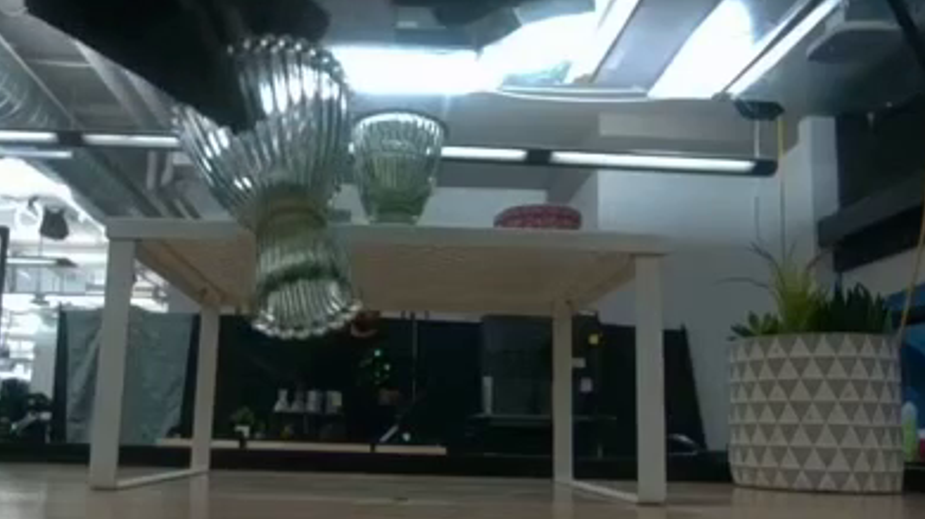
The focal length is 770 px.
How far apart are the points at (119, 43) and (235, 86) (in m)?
0.04
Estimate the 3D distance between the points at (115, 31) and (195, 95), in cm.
3.6
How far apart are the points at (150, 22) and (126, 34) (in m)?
0.009
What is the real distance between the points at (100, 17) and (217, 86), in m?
0.05
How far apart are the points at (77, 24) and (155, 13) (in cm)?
2.9
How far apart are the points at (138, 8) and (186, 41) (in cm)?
2.4
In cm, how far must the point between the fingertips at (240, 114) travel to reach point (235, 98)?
0.8
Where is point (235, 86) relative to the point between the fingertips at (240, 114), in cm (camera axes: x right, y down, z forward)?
-0.1, -0.8, -0.5
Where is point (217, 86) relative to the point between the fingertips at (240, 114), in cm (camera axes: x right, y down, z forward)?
-0.7, -0.8, -0.6
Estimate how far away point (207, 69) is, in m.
0.25
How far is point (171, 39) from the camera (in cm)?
25.5
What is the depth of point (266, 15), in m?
0.35
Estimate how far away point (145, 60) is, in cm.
25.9
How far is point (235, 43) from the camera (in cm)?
27.3
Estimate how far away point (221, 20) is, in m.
0.27
